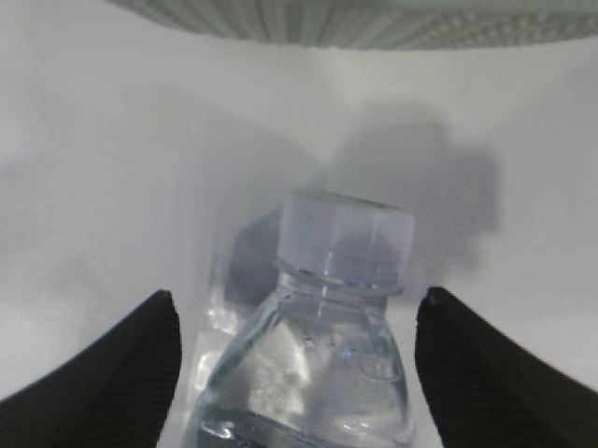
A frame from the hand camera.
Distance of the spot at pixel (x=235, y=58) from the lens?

Maybe 0.133 metres.

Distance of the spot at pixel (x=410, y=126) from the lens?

Maybe 0.138 metres.

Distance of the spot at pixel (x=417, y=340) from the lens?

Maybe 0.120 metres.

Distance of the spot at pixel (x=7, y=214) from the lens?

Maybe 0.135 metres.

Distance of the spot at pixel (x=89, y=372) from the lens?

Maybe 0.079 metres.

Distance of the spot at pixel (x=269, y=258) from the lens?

Maybe 0.140 metres.

